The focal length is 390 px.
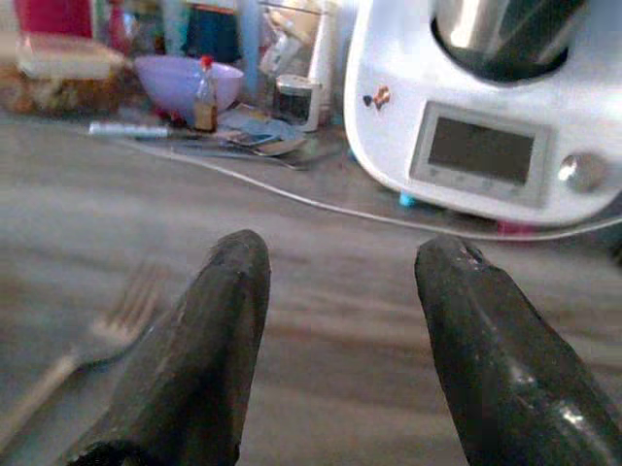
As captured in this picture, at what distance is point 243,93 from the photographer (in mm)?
579

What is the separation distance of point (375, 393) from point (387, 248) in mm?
134

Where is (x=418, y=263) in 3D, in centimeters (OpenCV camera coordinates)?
(2.6, 0.9, 9.8)

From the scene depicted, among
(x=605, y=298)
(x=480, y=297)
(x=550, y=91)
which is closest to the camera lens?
(x=480, y=297)

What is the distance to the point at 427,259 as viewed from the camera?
92 millimetres

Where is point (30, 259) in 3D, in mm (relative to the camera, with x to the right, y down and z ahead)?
(-149, 17, 205)

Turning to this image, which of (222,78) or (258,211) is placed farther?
(222,78)

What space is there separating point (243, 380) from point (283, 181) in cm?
30.1

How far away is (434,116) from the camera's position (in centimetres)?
37.2

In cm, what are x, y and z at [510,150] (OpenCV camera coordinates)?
(18.1, -7.1, 35.6)

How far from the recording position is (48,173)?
30.6 cm

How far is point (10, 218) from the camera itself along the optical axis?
23.8cm

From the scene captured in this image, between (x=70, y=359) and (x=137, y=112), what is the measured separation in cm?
39.2

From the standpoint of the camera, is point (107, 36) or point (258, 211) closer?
point (258, 211)

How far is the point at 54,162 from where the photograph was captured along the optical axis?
0.325 metres

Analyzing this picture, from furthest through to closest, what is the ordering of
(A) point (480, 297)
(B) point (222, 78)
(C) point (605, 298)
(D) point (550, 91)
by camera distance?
(B) point (222, 78) → (D) point (550, 91) → (C) point (605, 298) → (A) point (480, 297)

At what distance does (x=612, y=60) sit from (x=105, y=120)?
1.692 ft

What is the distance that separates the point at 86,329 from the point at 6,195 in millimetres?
160

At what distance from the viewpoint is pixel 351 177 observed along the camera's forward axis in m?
0.397

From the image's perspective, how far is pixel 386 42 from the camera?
1.288 ft

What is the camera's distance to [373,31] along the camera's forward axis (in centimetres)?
39.6

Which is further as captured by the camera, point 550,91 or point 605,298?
point 550,91

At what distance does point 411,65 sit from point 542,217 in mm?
190
